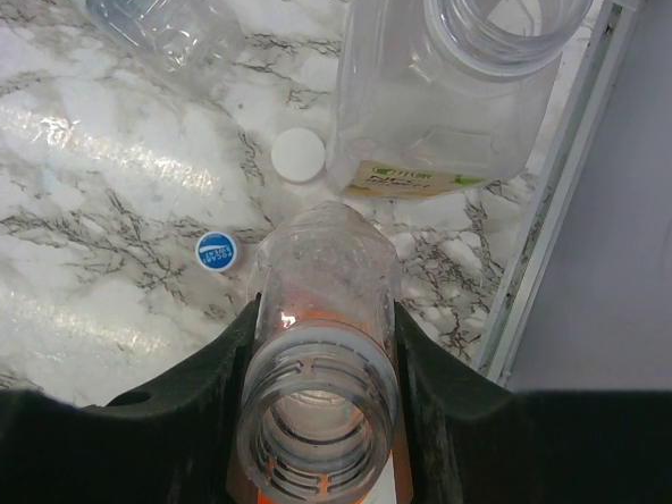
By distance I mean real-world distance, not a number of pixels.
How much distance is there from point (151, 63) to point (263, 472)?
0.30 meters

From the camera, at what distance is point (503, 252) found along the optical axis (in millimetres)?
337

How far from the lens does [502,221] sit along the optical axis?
33.6 centimetres

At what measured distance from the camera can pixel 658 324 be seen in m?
0.25

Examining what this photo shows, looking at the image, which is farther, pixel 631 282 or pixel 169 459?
pixel 631 282

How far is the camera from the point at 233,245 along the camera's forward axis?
313 millimetres

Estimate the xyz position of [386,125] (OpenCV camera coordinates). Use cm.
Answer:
(1.7, -4.2, 14.7)

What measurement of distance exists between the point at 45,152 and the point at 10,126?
29 mm

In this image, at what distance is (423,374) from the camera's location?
85mm

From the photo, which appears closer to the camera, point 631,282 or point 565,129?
point 631,282

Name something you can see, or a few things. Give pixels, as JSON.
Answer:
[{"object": "uncapped clear bottle", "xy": [321, 267]}]

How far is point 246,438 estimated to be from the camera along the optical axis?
0.307ft

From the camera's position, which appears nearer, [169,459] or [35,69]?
[169,459]

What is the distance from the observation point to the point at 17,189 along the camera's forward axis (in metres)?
0.32

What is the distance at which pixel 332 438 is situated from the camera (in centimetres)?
10.2

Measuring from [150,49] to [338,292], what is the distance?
0.882ft

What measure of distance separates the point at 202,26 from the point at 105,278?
0.19 metres

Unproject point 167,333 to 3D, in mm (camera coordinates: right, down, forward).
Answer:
(-124, 60, 330)
